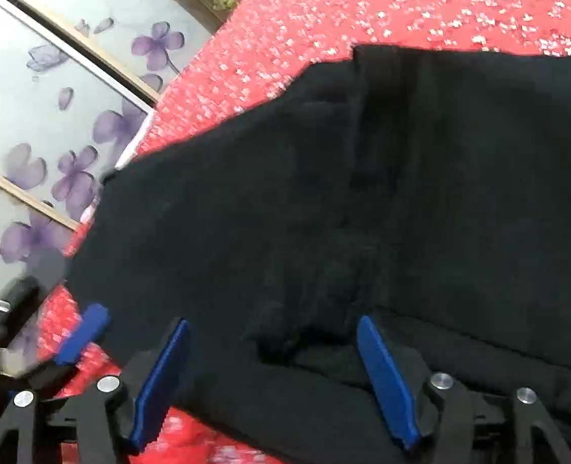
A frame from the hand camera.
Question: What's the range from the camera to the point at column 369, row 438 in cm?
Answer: 8.8 centimetres

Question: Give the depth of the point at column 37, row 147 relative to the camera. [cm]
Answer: 107.1 centimetres

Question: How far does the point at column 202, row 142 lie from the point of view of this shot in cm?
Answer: 26.4 centimetres

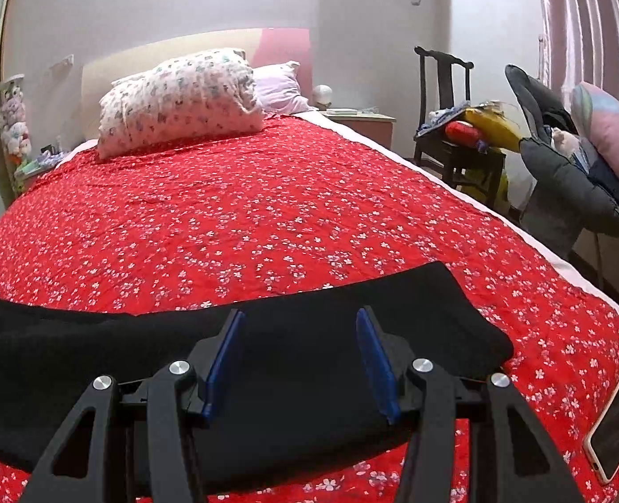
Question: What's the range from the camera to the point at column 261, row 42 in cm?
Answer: 128.4 centimetres

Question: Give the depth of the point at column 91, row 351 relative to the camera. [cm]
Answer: 19.1 centimetres

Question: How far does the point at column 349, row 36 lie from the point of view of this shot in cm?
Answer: 144.4 centimetres

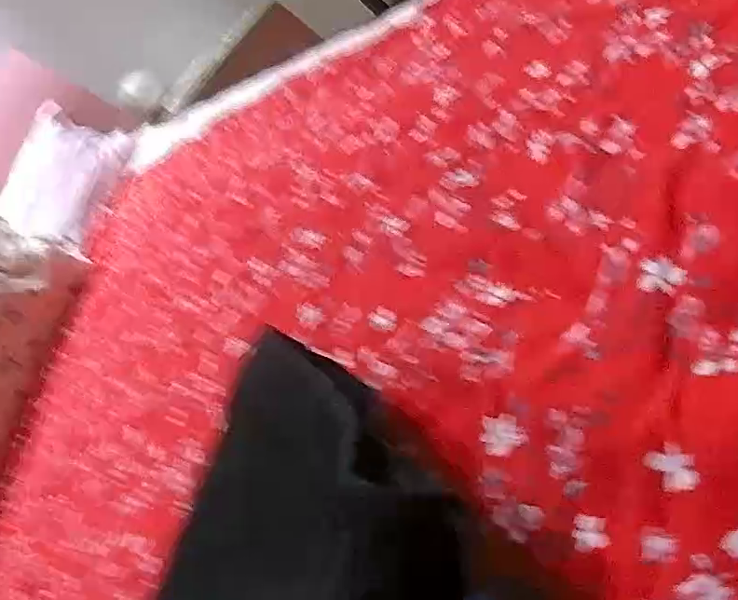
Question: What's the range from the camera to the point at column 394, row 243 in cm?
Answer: 23.0 centimetres

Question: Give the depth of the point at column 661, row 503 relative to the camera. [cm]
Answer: 9.5 centimetres

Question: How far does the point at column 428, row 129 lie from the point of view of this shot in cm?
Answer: 25.9 centimetres

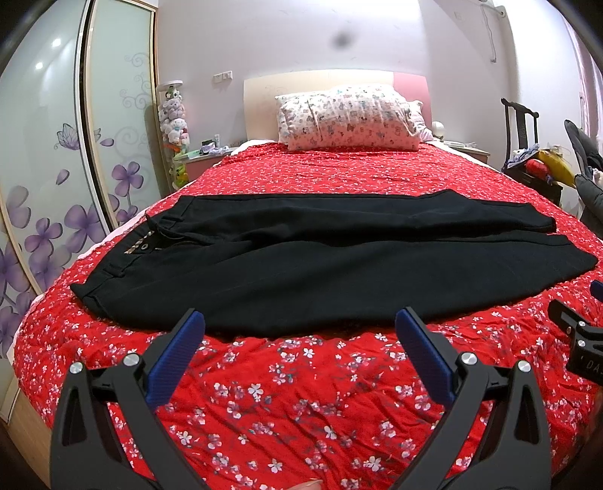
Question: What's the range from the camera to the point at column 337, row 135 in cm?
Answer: 103.5 centimetres

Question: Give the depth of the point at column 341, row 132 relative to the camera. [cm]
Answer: 102.7 centimetres

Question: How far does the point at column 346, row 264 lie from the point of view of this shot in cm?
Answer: 27.0 centimetres

